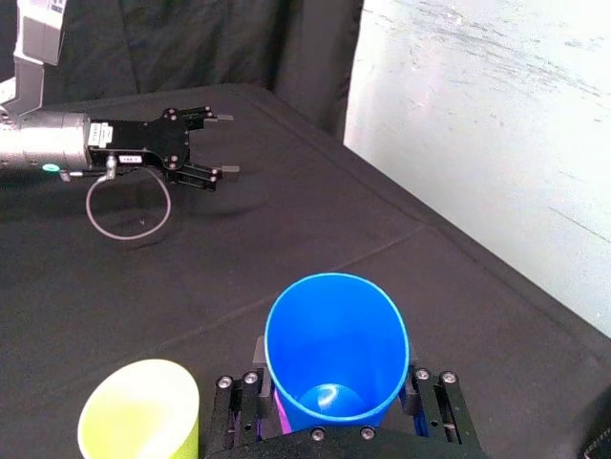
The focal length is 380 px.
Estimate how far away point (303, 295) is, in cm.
17.6
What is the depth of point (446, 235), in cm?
48.7
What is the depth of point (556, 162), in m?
0.616
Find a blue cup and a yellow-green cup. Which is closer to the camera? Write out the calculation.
Blue cup: pixel (336, 335), depth ≈ 18.8 cm
Yellow-green cup: pixel (140, 413), depth ≈ 23.7 cm
Depths: 18.8 < 23.7
Closer: blue cup
